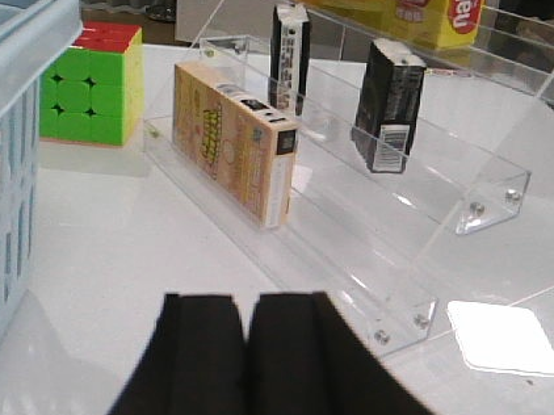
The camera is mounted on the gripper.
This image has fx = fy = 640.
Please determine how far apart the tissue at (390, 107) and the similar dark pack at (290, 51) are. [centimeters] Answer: 10.8 centimeters
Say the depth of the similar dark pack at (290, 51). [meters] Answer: 0.472 meters
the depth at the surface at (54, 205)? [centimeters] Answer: 48.9 centimeters
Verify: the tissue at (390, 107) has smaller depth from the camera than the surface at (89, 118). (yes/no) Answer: Yes
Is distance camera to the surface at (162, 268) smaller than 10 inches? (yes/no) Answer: No
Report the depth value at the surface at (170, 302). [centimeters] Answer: 10.8 centimeters
